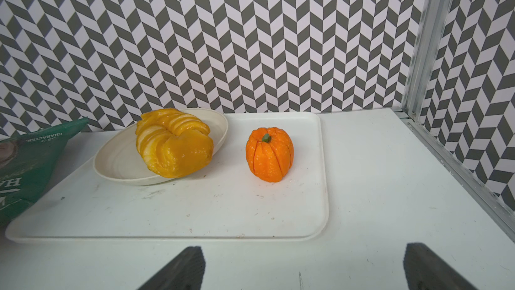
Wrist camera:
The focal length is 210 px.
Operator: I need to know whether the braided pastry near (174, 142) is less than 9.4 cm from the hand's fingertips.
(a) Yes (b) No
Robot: b
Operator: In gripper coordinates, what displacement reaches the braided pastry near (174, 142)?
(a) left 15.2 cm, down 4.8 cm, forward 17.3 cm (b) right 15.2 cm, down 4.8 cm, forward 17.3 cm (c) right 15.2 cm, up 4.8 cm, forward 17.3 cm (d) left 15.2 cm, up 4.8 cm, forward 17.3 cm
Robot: a
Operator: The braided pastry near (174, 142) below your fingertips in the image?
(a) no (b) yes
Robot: a
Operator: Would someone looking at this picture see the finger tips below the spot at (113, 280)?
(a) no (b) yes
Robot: a
